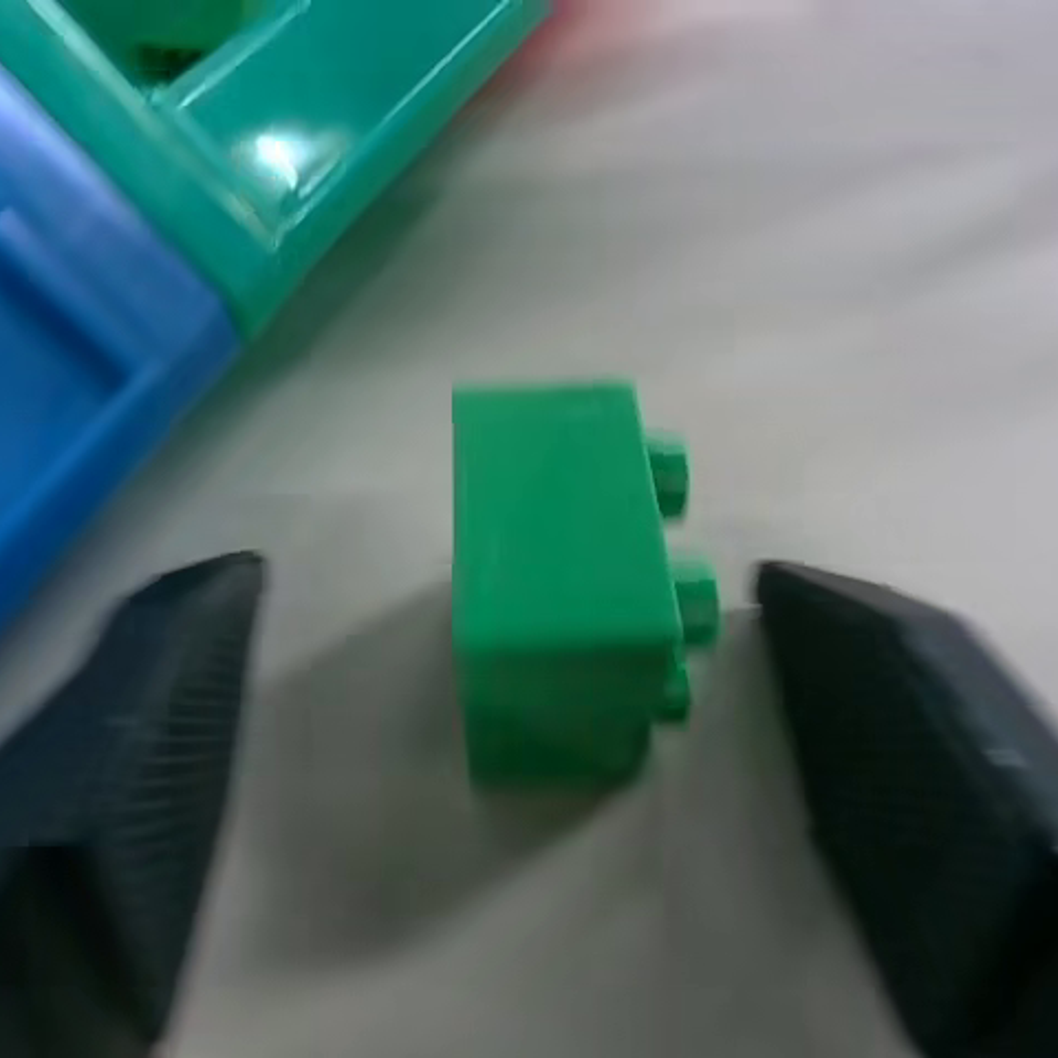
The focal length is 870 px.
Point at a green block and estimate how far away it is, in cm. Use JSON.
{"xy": [576, 618], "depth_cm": 8.0}
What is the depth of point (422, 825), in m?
0.11
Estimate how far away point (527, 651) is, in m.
0.08
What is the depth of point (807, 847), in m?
0.10
